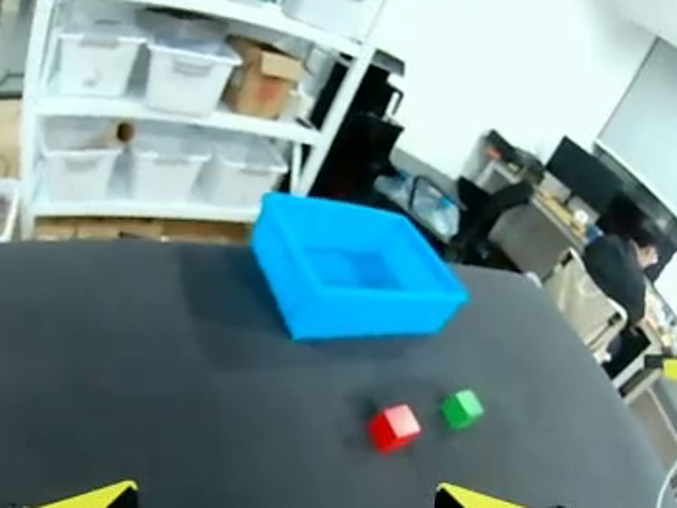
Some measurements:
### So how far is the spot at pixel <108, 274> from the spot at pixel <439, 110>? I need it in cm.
244.0

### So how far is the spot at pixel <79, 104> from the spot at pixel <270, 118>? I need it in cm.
68.9

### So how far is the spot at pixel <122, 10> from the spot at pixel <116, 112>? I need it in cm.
58.4

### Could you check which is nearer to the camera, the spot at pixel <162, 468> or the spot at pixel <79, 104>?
spot at pixel <162, 468>

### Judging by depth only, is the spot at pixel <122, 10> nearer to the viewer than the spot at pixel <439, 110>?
yes

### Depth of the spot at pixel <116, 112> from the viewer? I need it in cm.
113.0

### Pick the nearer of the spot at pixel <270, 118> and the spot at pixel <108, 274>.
spot at pixel <108, 274>

